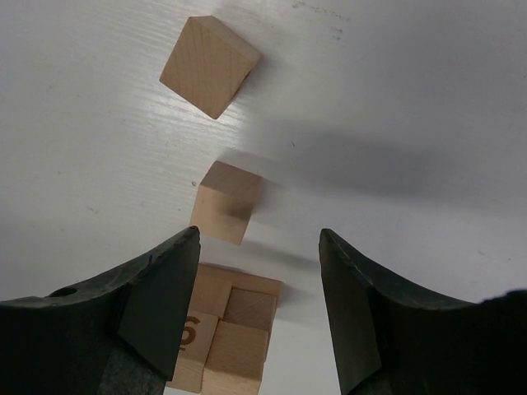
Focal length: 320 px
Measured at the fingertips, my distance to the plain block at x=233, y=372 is 7.3cm.
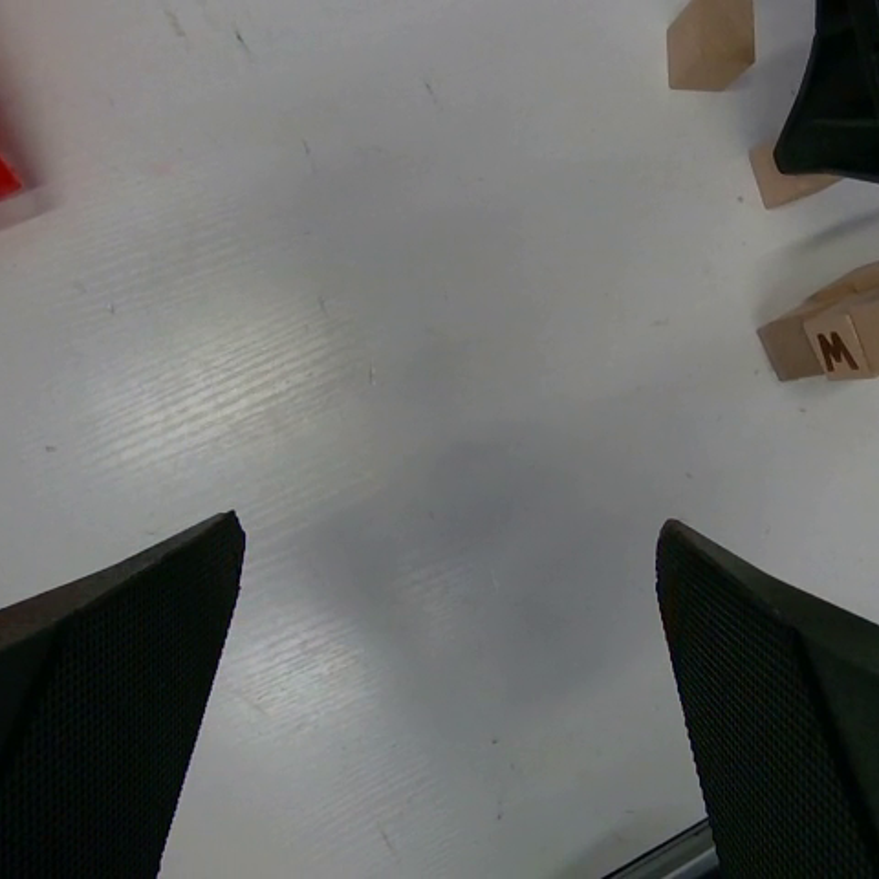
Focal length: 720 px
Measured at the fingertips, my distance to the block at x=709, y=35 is 29.3cm.
